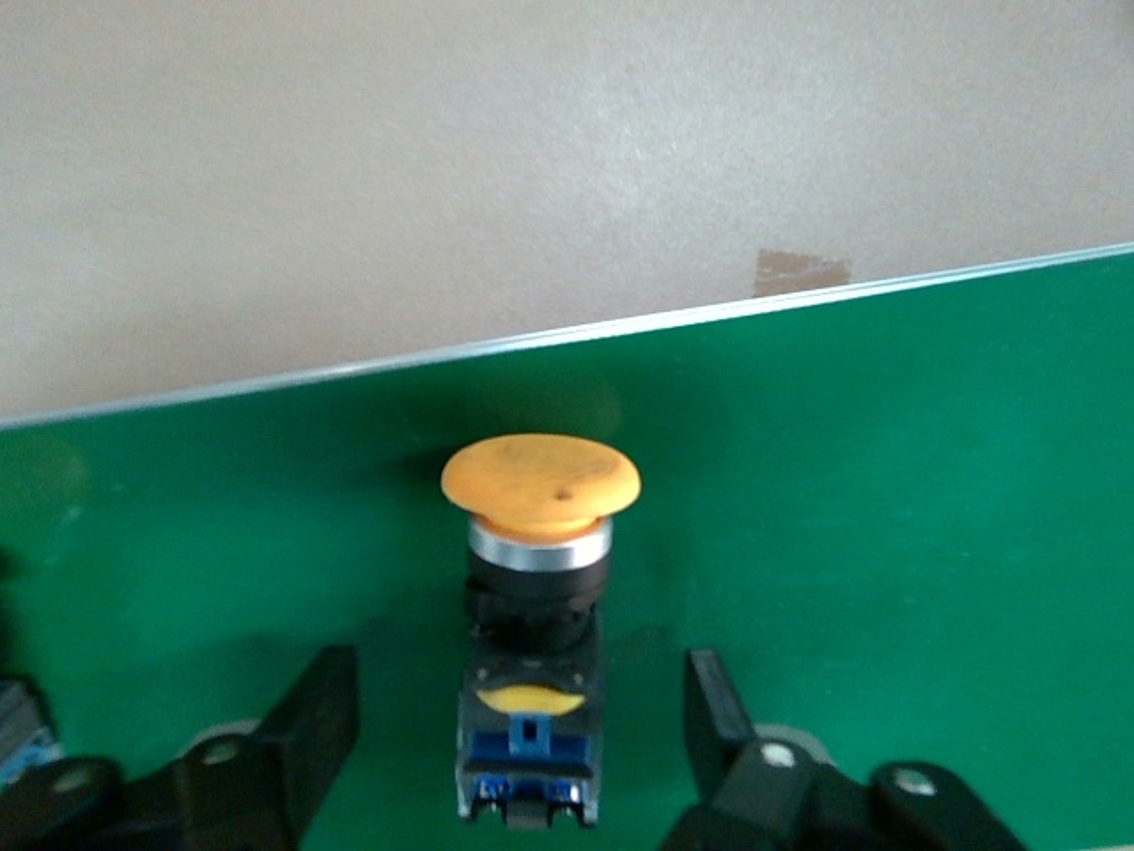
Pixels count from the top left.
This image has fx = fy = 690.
### how long the yellow button at (541, 488) is?
4.1 cm

### Give an estimate of the distance between the yellow button at (541, 488) and the green tray at (883, 513).
7.9 cm

